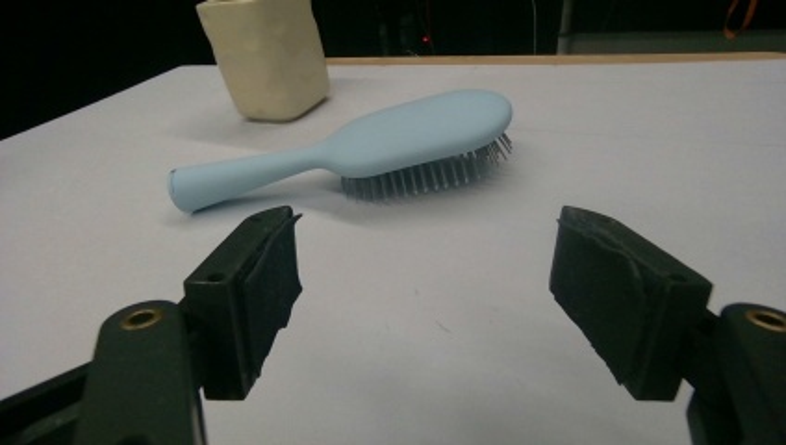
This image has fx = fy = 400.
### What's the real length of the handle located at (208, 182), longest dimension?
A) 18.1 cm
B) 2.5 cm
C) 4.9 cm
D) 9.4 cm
D

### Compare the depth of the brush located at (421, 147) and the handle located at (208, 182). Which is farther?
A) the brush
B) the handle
B

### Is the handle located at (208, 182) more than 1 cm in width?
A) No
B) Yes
B

